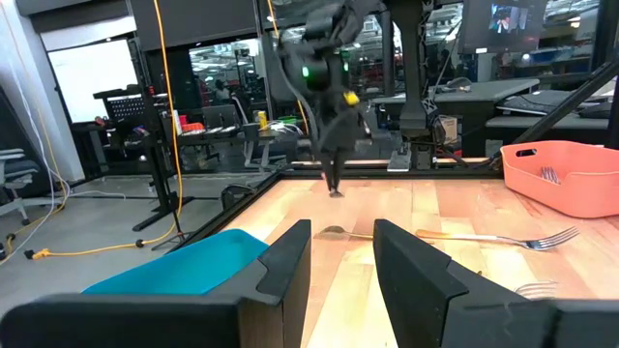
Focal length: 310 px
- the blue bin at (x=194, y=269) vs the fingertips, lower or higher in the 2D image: Lower
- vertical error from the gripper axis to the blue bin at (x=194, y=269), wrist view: Down: 206 millimetres
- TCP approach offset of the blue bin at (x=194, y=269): 257 millimetres
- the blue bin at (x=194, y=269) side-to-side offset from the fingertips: Left: 170 millimetres
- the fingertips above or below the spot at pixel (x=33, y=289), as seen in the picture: Above
